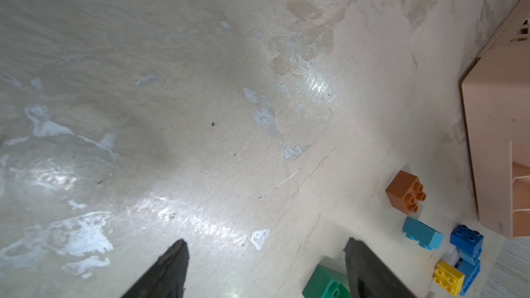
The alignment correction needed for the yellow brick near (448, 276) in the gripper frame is 28.1 cm to the right and 25.8 cm down.
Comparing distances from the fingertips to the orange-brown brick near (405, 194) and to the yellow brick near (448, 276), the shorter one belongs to the orange-brown brick.
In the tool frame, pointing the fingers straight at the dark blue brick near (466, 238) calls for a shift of 31.4 cm to the right and 21.1 cm down.
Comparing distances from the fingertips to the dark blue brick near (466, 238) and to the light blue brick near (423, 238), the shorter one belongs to the light blue brick.
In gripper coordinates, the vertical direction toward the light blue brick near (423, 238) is down.
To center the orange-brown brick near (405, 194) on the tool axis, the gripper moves 14.0 cm to the right and 6.7 cm down.
